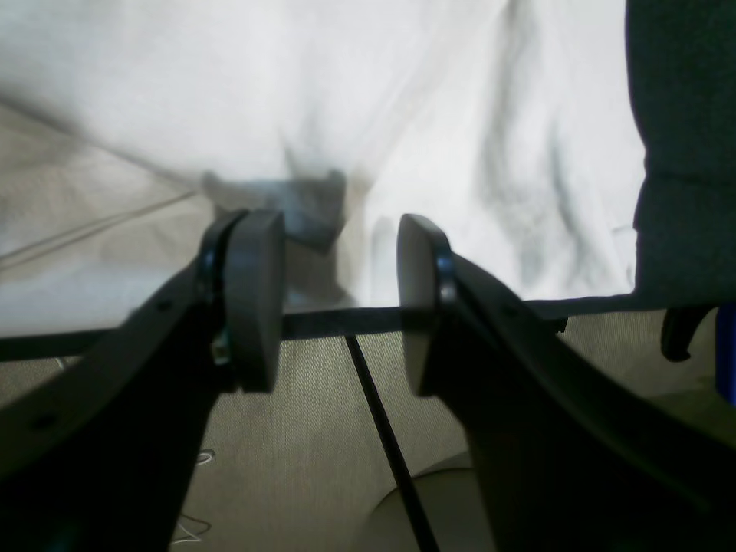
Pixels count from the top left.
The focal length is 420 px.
camera to the spot at (123, 184) distance pls
Report lengths in meters. Round it.
It's about 0.12 m away.
Can you tell how far the spot at (312, 464) is from the camera, in meters? Round it.
Estimated at 1.19 m.
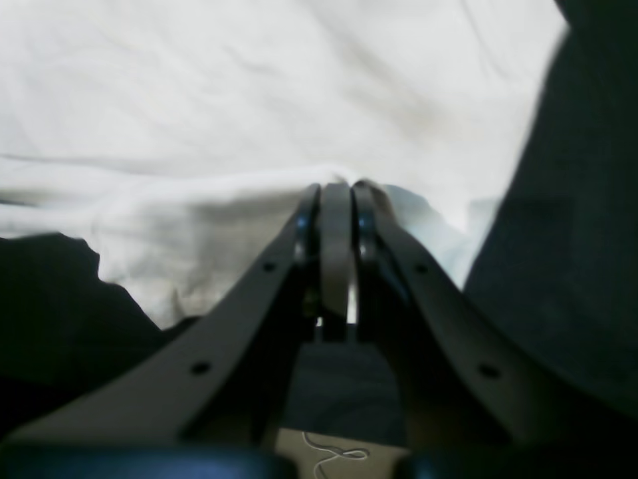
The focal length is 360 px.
camera to the spot at (331, 82) distance pls
Report lengths in meters. Round it.
It's about 0.18 m away.
Can you tell how far the spot at (375, 363) is from the camera, in meters? Round it.
Estimated at 0.22 m.
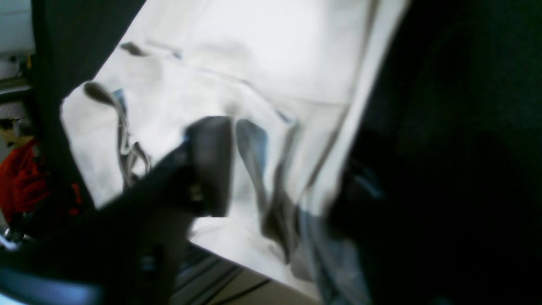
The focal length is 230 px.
camera to the spot at (512, 104) distance pls
Report lengths in meters. Round it.
It's about 0.07 m away.
Can you tell how far the spot at (537, 72) is from the camera, in meters? Round it.
Estimated at 0.07 m.
